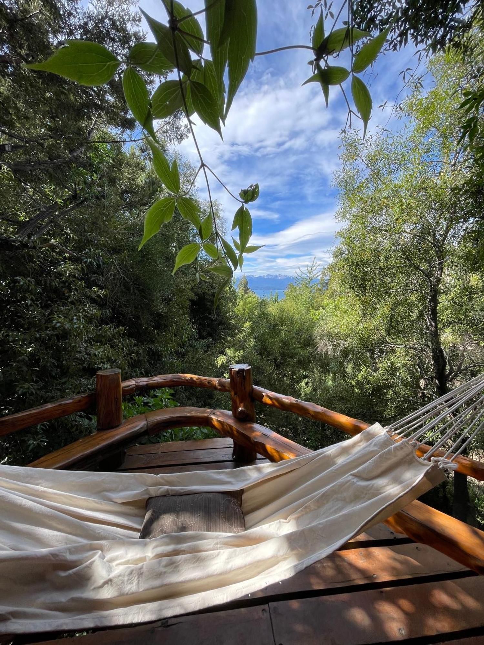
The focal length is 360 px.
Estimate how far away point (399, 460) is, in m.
1.14
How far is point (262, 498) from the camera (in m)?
1.46
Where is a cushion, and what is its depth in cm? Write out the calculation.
Location: (193, 513)
Edge pixels: (144, 517), (241, 509)
Span in the image = sqrt((241 - 144)^2 + (517 - 509)^2) = 97 px
True span: about 38.0 cm
Distance from the camera = focal length * true span / span in the image = 360 * 38.0 / 97 = 141.0 cm
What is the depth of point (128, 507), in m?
1.46
